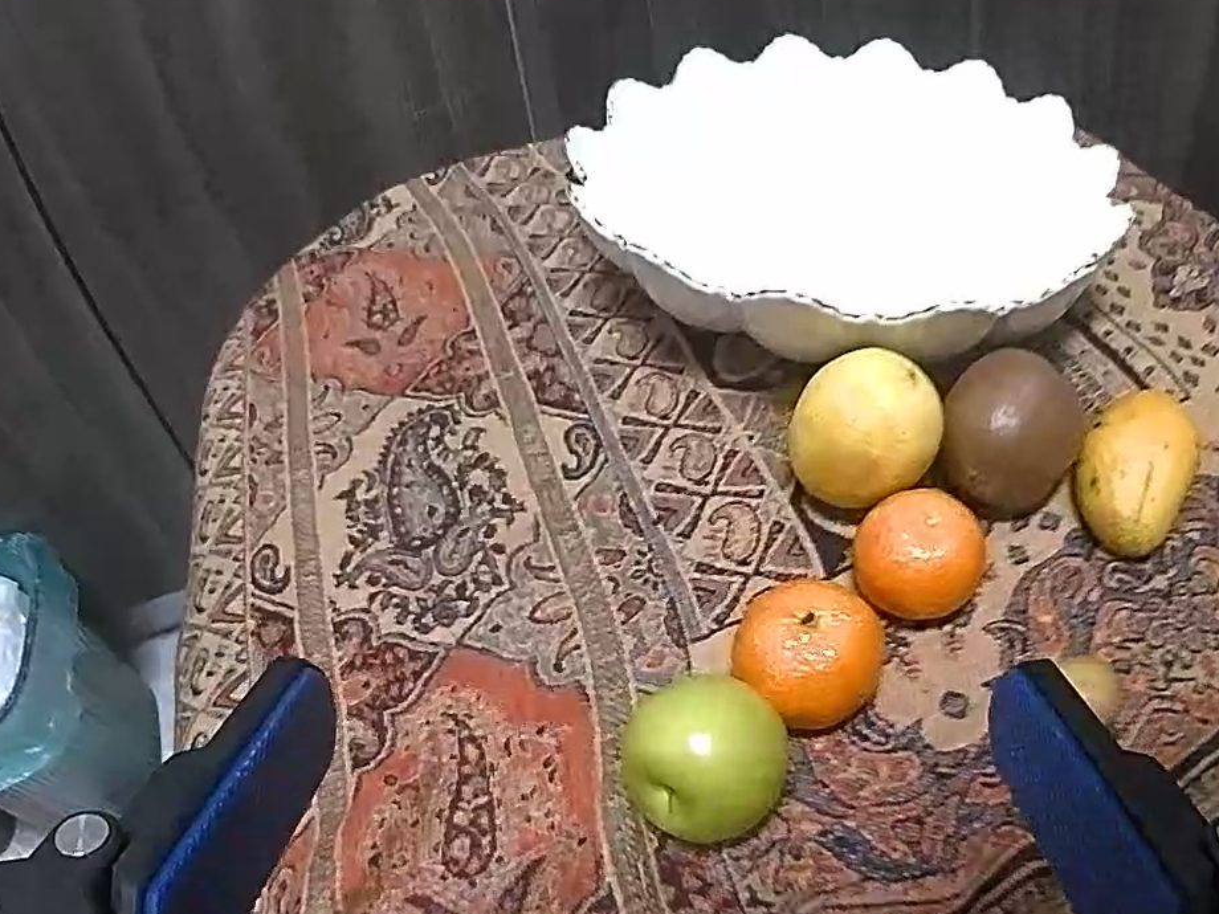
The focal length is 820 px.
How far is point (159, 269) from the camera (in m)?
0.56
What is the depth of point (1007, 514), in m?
0.30
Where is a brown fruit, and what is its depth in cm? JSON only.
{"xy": [1011, 432], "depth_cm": 27.7}
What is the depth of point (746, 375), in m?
0.37
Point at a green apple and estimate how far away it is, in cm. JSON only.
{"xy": [706, 757], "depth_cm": 20.4}
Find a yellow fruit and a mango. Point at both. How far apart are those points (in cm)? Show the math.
Yellow fruit: pixel (864, 424), depth ~ 27.4 cm
Mango: pixel (1133, 472), depth ~ 26.8 cm
Difference in the image plane ~ 10.8 cm
Depth difference = 27.4 - 26.8 = 0.6 cm
Straight-line distance = sqrt(difference in the image plane**2 + depth difference**2) = sqrt(10.8**2 + 0.6**2) = 10.8 cm
